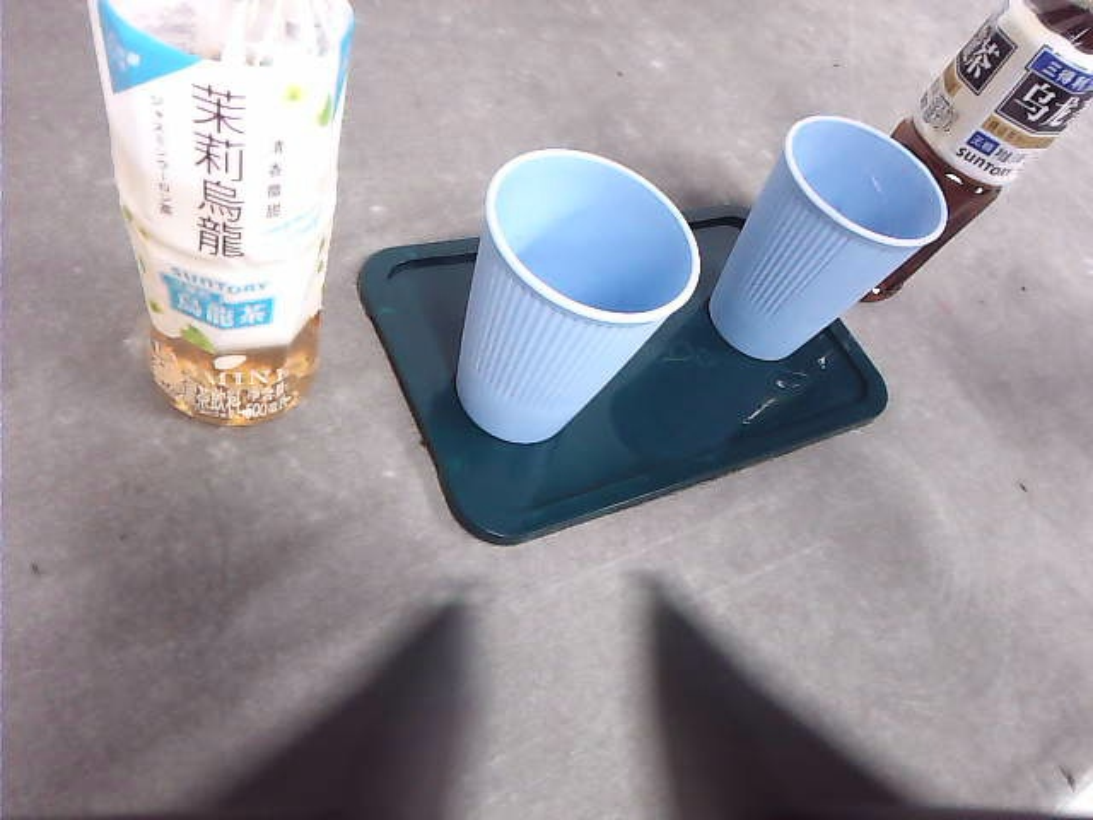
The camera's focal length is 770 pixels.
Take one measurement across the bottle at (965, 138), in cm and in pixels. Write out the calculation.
Real size ~ 6.4 cm
Edge pixels: (919, 99), (1012, 179)
Apparent size = sqrt((1012 - 919)**2 + (179 - 99)**2) = 123 px
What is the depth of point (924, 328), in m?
0.505
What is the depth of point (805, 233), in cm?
35.7
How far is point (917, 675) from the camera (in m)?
0.361
